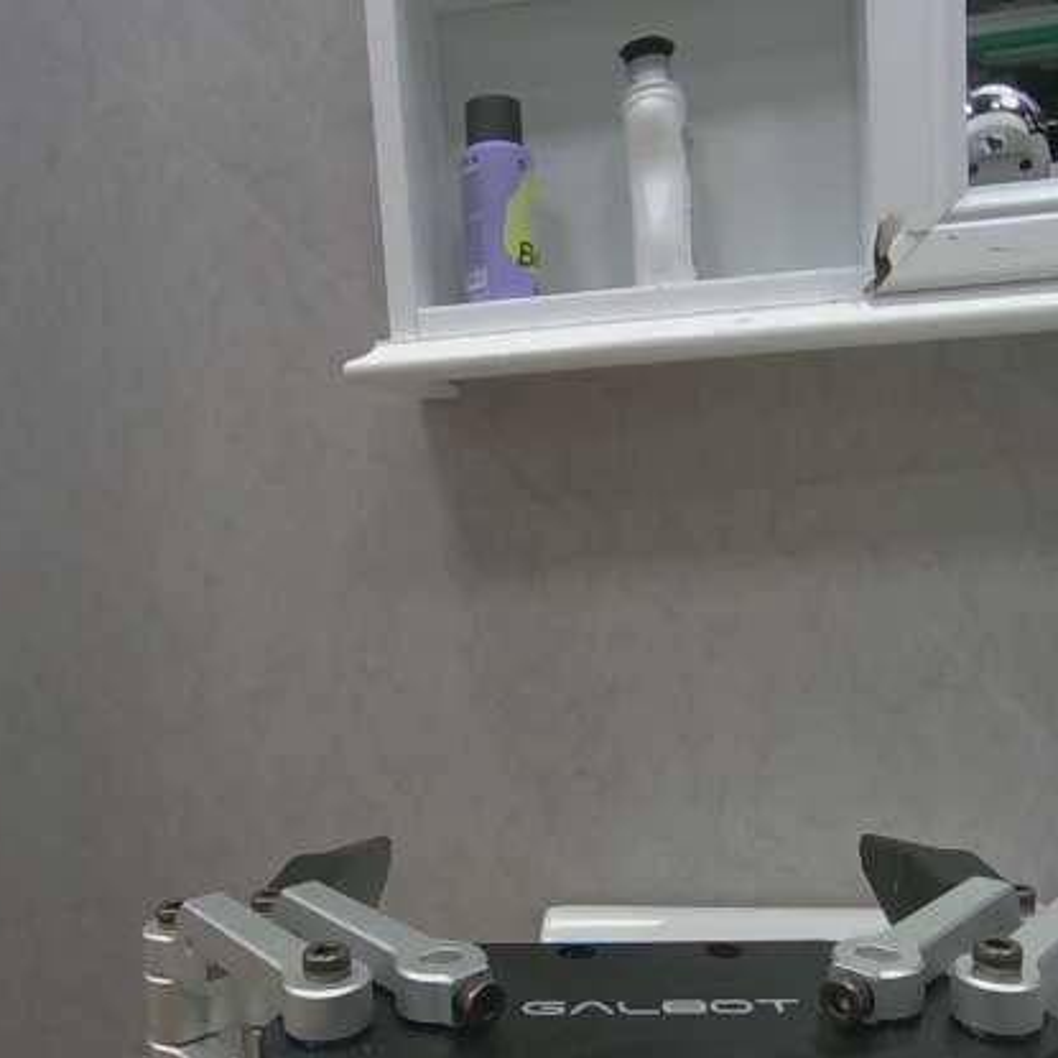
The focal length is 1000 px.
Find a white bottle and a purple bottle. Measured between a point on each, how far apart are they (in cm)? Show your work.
White bottle: at (653, 108), depth ≈ 58.4 cm
Purple bottle: at (500, 184), depth ≈ 59.0 cm
Offset in the image plane ≈ 10.0 cm
Depth offset = 59.0 − 58.4 = 0.6 cm
Distance = √(offset in the image plane² + depth offset²) = √(10.0² + 0.6²) = 10.0 cm
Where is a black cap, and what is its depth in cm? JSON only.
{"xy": [495, 113], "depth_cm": 58.6}
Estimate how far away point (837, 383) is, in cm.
63.6
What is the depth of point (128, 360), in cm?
73.4
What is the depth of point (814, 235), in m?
0.639
